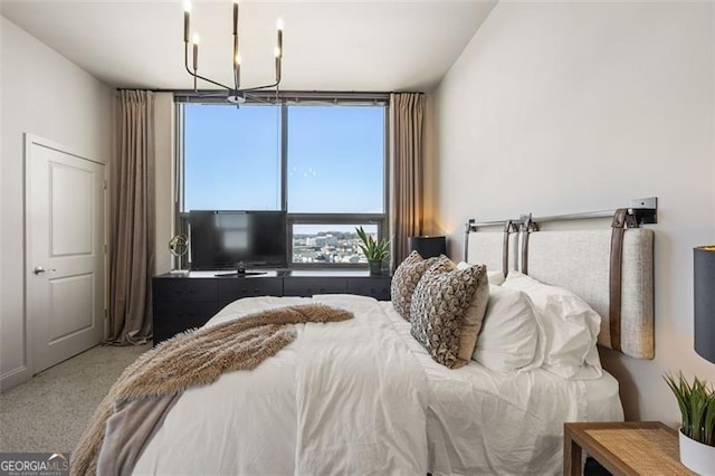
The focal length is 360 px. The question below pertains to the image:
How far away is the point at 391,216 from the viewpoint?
13.3 feet

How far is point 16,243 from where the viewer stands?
2.85m

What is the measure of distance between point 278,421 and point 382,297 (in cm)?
245

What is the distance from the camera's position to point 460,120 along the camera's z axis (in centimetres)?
326

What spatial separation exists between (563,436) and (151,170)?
170 inches

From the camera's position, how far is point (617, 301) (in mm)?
1357

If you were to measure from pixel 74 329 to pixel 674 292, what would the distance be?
4.54m

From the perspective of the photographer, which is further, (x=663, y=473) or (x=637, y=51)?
(x=637, y=51)

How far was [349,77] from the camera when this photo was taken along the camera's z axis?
12.1ft

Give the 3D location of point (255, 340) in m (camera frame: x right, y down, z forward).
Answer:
(-0.45, 0.45, 1.56)

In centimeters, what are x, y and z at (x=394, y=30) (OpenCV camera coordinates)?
(30, -166, 285)

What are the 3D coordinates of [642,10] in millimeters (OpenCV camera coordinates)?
(1069, -852, 1333)

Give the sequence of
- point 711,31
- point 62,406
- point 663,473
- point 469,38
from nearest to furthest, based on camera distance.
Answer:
point 663,473 → point 711,31 → point 62,406 → point 469,38

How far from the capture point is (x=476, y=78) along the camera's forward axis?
2900 mm

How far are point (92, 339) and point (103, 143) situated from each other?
2.09m

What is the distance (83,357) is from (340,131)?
139 inches

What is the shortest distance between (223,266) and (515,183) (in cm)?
290

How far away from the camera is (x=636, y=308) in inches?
50.9

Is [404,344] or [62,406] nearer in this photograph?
[404,344]

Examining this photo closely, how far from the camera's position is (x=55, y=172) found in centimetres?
325

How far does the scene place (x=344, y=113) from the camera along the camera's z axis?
4.21m

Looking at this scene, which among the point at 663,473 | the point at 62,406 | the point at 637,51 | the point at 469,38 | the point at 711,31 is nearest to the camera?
the point at 663,473

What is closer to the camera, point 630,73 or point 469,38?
point 630,73
